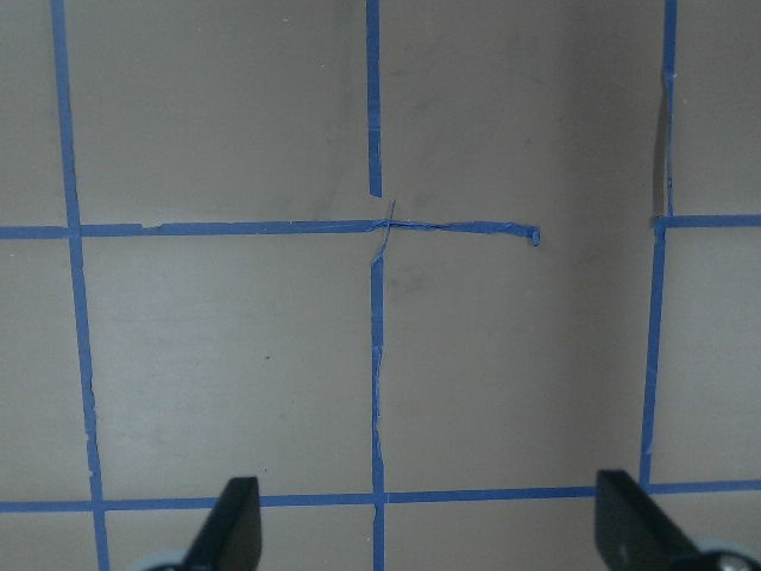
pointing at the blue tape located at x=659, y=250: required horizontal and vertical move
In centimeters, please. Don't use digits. right twenty-two centimetres, then up six centimetres
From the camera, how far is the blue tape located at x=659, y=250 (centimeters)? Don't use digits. forty-six centimetres
